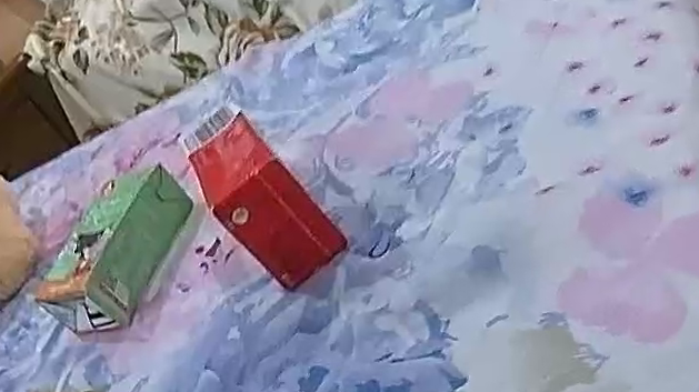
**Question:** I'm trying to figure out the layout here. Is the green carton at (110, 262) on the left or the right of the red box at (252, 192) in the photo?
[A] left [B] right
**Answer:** [A]

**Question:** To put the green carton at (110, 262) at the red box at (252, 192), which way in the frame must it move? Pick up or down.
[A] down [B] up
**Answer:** [B]

